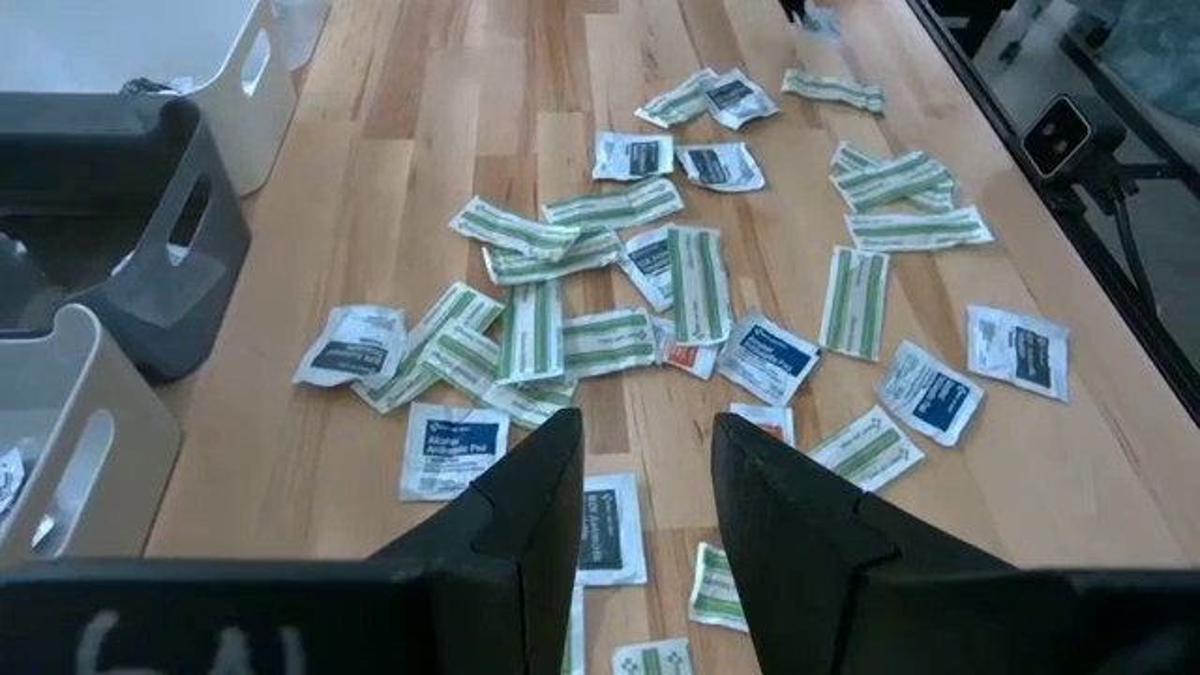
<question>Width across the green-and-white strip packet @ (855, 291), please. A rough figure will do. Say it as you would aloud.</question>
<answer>Four centimetres.</answer>
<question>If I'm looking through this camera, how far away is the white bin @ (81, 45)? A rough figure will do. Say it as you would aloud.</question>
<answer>Forty-two centimetres.</answer>
